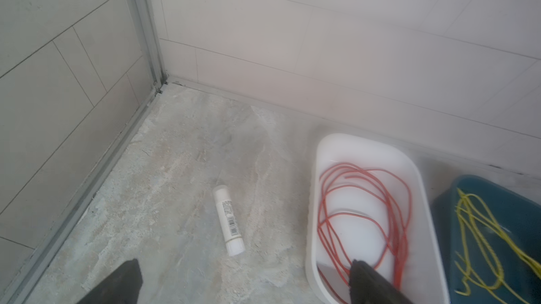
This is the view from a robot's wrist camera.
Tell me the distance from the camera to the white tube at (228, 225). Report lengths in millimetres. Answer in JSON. {"result_mm": 329}
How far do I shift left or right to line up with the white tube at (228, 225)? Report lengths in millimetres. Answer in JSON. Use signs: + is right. {"right_mm": -18}
